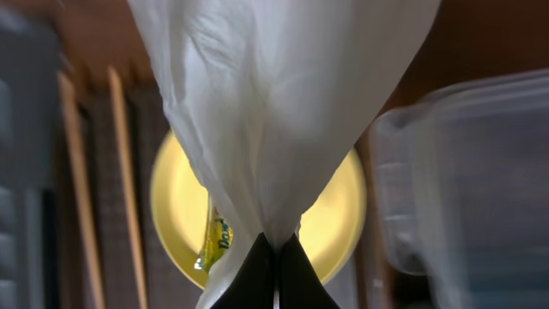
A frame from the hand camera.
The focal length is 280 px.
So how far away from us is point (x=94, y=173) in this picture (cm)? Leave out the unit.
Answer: 28.8
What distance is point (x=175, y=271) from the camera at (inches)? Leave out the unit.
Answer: 10.8
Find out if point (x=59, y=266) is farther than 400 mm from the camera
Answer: No.
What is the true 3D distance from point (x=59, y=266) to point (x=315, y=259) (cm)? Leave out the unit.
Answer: 25.7
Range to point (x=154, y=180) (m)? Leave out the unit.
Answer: 0.257
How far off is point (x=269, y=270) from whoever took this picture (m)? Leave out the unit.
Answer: 0.070
